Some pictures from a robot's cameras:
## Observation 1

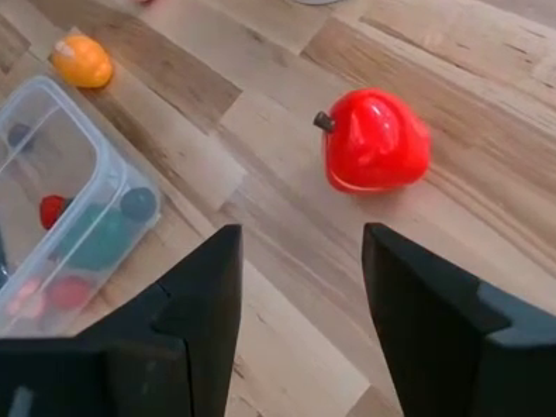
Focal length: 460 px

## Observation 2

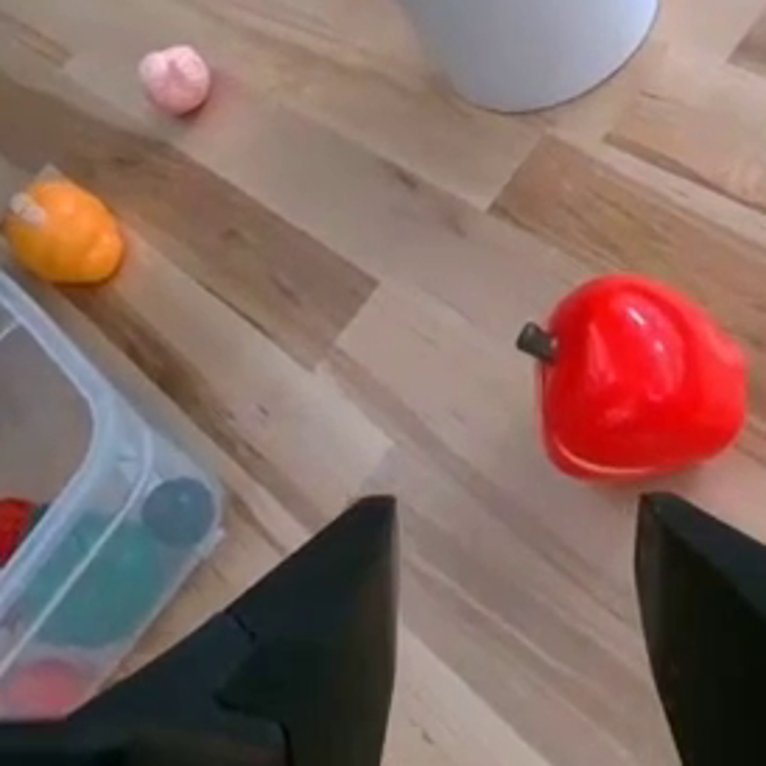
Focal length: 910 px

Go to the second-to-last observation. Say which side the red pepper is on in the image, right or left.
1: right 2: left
1
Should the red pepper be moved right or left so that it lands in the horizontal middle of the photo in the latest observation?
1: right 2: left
2
